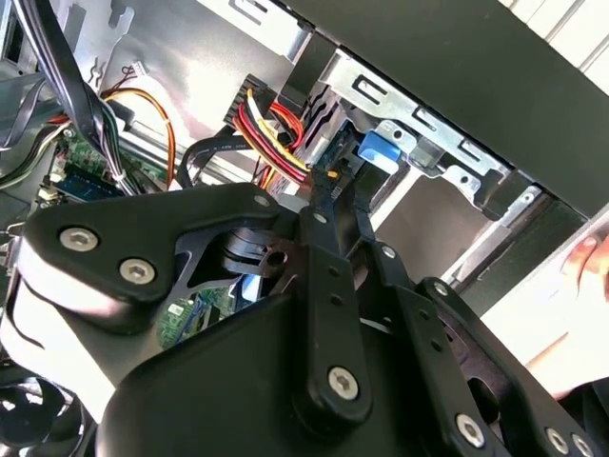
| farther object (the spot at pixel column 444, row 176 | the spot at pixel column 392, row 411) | The spot at pixel column 444, row 176 |
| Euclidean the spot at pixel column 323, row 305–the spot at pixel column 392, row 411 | 2.4cm |
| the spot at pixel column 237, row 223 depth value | 10.2cm |
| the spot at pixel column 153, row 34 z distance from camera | 26.9cm |
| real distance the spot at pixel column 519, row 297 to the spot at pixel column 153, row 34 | 41.6cm |
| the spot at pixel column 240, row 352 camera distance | 6.9cm |
